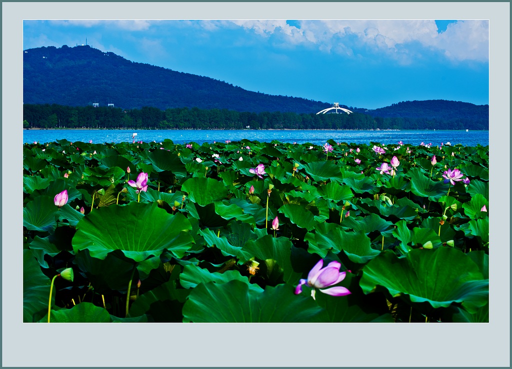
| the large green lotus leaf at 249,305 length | 1.6 feet |
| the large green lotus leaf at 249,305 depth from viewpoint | 6.9 feet |
